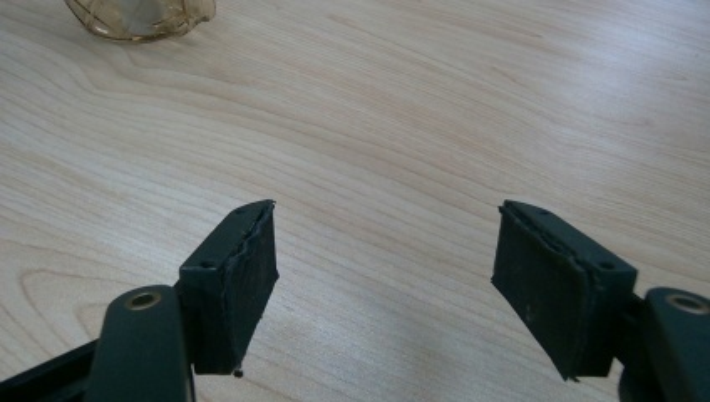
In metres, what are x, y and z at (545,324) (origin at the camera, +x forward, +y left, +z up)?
(0.079, -0.042, -0.027)

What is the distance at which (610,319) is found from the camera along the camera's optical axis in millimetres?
67

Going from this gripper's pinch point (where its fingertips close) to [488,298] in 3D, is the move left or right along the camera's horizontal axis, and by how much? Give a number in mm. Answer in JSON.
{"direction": "right", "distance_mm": 45}

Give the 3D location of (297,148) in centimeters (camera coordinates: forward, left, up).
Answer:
(18.3, 2.9, 2.6)

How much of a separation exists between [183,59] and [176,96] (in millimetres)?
33

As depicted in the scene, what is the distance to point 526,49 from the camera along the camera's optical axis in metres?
0.25

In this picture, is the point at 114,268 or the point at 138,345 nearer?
the point at 138,345

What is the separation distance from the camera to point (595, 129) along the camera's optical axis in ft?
0.69

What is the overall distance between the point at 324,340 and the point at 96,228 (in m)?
0.10

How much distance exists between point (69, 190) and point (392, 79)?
0.17 metres

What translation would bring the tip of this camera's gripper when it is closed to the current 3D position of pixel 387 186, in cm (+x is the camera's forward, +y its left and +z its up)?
(6.1, -0.7, 1.3)

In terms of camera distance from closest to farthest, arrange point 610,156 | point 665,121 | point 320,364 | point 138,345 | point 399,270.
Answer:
point 138,345, point 320,364, point 399,270, point 610,156, point 665,121

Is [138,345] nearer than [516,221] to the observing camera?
Yes

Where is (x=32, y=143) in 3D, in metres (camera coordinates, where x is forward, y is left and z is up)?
(0.171, 0.152, 0.027)

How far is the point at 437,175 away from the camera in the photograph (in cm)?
18.1

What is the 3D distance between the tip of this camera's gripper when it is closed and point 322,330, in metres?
0.05

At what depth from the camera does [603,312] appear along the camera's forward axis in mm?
66

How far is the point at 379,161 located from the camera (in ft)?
0.60

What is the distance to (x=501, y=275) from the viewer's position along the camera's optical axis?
3.89 inches

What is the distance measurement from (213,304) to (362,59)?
0.20 metres

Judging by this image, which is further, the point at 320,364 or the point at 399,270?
the point at 399,270

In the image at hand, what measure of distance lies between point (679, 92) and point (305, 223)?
0.26m

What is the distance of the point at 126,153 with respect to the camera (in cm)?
17.2

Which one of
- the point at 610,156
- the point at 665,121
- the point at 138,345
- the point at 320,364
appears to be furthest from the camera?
the point at 665,121

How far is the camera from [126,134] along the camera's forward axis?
179mm

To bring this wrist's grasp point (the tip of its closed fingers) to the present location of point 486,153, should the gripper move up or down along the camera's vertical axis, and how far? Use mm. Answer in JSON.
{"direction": "up", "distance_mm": 32}

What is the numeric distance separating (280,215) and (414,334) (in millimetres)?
74
